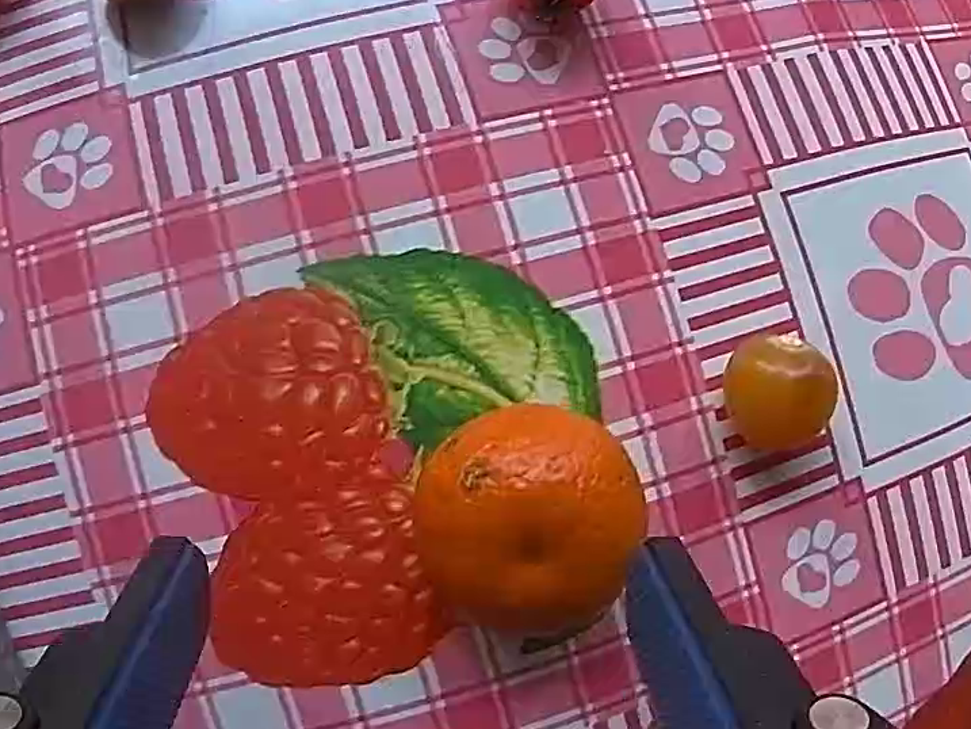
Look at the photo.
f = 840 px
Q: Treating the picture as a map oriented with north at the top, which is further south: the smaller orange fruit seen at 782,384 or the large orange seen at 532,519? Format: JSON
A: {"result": "the large orange"}
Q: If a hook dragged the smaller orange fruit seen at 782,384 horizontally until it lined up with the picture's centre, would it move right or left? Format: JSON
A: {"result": "left"}
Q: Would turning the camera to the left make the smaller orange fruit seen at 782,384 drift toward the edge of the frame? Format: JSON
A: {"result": "yes"}
